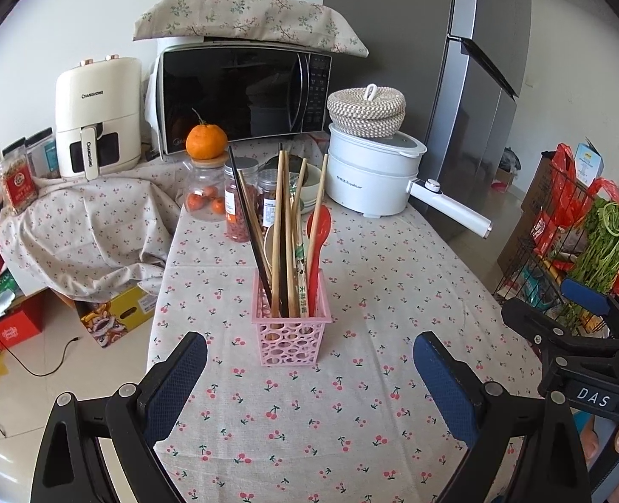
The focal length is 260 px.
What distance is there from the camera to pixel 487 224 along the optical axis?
45.3cm

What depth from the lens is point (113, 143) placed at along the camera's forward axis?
1.424ft

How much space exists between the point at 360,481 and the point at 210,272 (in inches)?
14.60

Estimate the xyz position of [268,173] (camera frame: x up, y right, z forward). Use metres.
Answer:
(0.141, -0.074, 0.453)

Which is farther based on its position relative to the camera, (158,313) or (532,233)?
(532,233)

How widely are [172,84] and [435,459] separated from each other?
0.76 metres

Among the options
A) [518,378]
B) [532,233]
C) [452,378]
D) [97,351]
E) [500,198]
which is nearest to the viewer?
[452,378]

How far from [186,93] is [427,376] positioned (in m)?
0.62

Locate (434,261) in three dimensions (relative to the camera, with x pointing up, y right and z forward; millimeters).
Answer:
(-19, 264, 505)

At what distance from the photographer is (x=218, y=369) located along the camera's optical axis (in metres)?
0.28

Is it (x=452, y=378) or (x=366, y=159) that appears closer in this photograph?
(x=452, y=378)

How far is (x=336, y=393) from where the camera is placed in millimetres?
278

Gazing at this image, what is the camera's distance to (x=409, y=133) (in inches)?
26.94

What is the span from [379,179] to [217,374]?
0.47 meters

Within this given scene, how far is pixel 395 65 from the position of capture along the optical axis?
0.61 m

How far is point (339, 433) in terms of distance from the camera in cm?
23.6

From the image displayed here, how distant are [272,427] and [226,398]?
6.3cm

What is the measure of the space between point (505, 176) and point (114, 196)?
3084 mm

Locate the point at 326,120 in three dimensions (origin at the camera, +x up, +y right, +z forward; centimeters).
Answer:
(40.5, 5.3, 72.9)

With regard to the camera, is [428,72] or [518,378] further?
[428,72]

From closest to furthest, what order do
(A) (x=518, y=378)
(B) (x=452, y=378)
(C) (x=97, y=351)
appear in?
(B) (x=452, y=378)
(A) (x=518, y=378)
(C) (x=97, y=351)

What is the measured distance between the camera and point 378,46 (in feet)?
2.04

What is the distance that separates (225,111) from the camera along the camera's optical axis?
53.3cm
